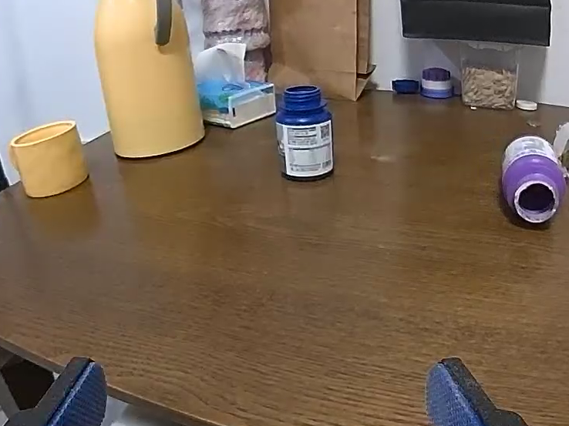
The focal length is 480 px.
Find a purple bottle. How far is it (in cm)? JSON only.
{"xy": [533, 176], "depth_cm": 36.5}
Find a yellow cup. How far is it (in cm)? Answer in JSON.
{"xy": [48, 155], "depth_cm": 55.3}
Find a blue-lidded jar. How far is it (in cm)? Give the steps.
Pixel: (305, 124)
Edges: (302, 85), (306, 179)
Size in pixels = √((306 - 302)² + (179 - 85)²) = 94 px
Physical size ≈ 10.3 cm
Depth = focal length × physical size / size in pixels = 480 × 10.3 / 94 = 52.6 cm
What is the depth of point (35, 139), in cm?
60.6
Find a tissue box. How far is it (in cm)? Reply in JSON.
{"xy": [228, 106], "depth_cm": 71.6}
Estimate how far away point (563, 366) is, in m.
0.25
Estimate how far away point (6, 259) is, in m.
0.44
